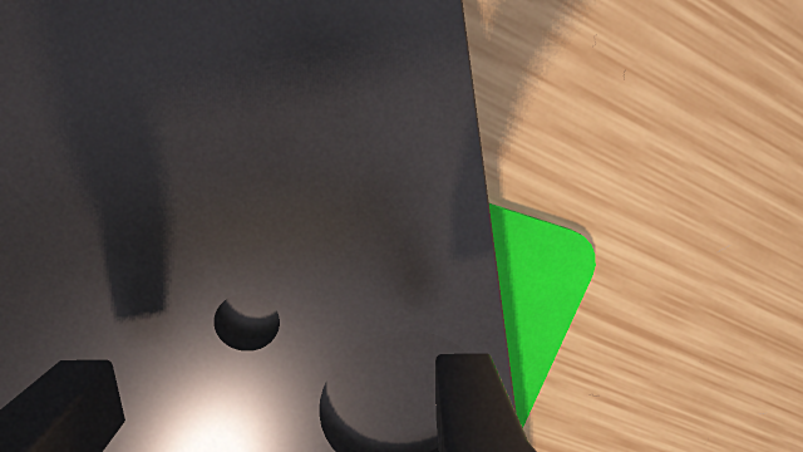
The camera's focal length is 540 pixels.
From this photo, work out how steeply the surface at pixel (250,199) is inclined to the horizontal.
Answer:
0°
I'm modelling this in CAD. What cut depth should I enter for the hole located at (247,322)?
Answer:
0.6 centimetres
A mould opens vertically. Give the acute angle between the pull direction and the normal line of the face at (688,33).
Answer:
0°
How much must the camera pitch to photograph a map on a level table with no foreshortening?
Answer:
19°
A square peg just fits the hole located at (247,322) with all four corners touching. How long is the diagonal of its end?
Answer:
1.4 centimetres
